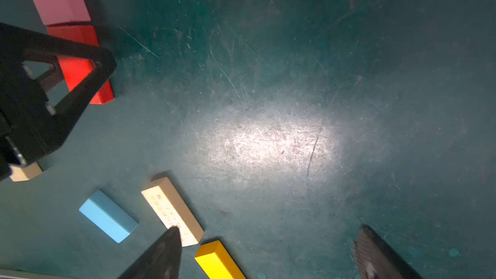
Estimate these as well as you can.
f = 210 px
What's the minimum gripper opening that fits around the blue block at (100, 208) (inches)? 1.3 inches
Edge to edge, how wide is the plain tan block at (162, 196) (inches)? 1.2 inches
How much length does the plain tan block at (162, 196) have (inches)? 3.1 inches
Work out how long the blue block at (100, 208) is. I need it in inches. 2.3 inches
